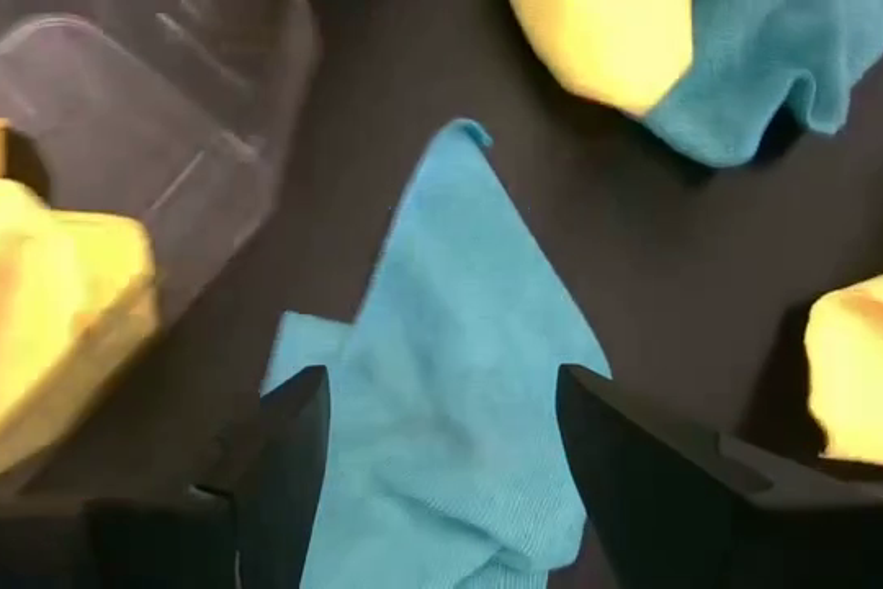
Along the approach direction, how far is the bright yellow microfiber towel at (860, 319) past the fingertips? 15.6 centimeters or so.
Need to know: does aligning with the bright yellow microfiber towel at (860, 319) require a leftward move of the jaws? no
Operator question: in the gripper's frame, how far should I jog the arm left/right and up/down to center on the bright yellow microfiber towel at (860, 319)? It's 23.2 centimeters to the right and 5.1 centimeters down.
